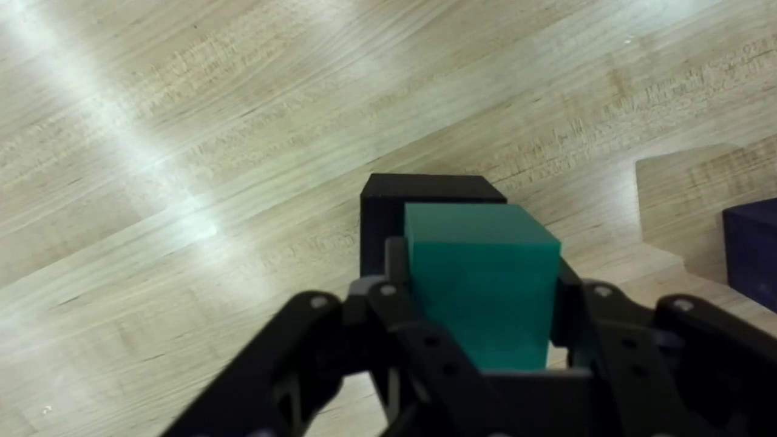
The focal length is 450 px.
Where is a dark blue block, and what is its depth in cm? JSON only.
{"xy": [756, 249], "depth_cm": 23.5}
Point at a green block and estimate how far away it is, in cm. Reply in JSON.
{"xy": [479, 297], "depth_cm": 14.0}
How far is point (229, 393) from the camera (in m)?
0.09
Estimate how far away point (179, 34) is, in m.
0.25
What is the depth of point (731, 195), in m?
0.26
